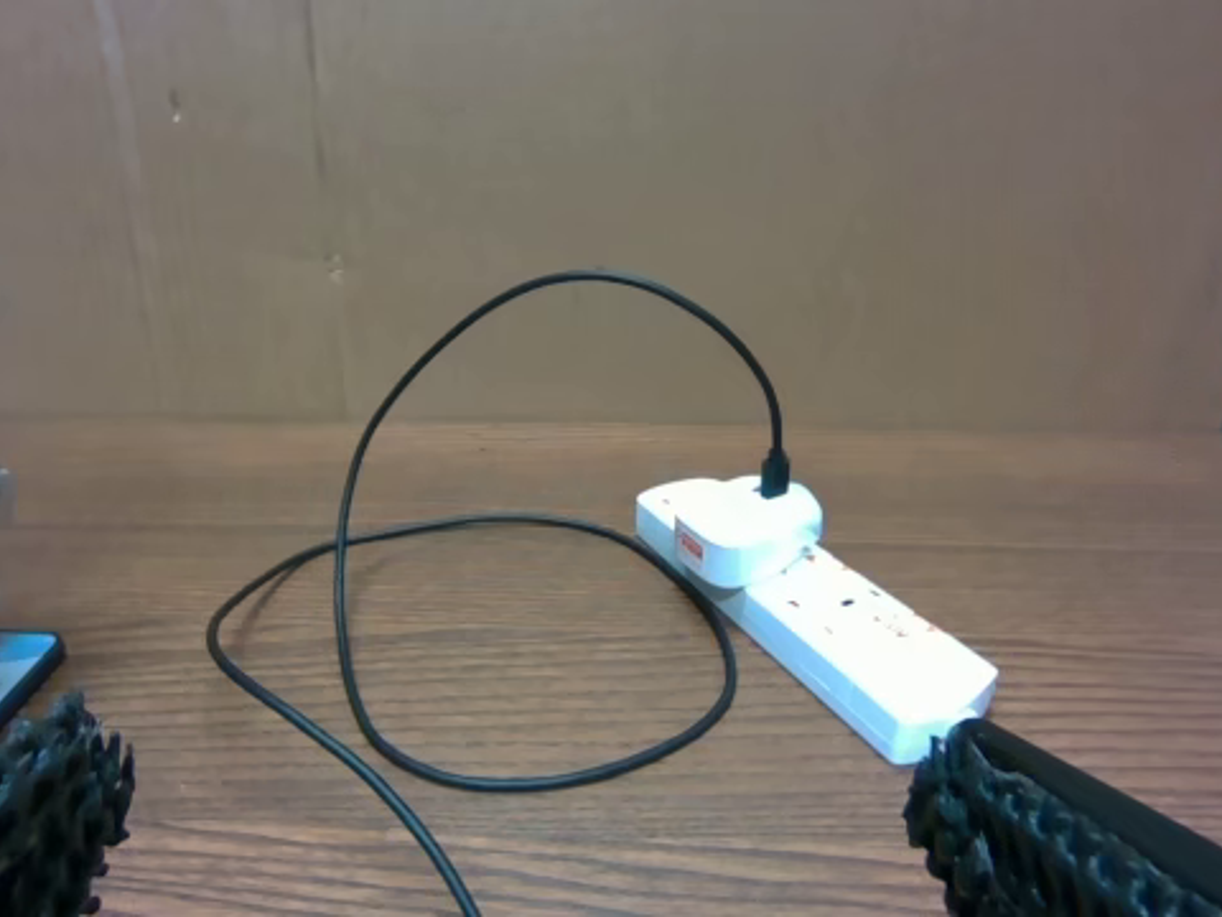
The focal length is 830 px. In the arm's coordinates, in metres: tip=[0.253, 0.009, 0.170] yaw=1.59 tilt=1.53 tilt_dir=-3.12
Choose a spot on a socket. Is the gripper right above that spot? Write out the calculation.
Socket: pixel (851, 625)
Spot straight below the gripper: below the picture
Offset right in the picture ≈ 0.135 m
Offset up in the picture ≈ 0.227 m
Picture right, in the arm's axes = (cos(yaw), sin(yaw)) = (cos(1.59), sin(1.59)) = (-0.019, 1.000)
Picture up, in the arm's axes = (-sin(yaw), cos(yaw)) = (-1.000, -0.019)
Move = offset right × picture right + offset up × picture up = 0.135 × (-0.019, 1.000) + 0.227 × (-1.000, -0.019) = (-0.230, 0.131) m
New position = tip + move = (0.253, 0.009) + (-0.230, 0.131) = (0.023, 0.140) m
Length of the move = √((-0.230)² + 0.131²) = 0.265 m
Lined up (within 0.02 m)? 0.265 ≥ 0.02, so no
